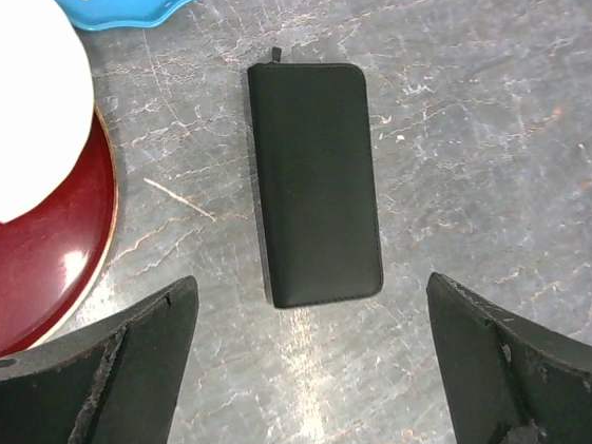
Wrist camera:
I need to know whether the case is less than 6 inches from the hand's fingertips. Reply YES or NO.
NO
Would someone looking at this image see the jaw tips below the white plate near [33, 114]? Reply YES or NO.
YES.
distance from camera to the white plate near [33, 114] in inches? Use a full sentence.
The range from the camera to the white plate is 11.8 inches.
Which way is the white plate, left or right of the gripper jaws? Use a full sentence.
Compared with the jaws, the white plate is off to the left.
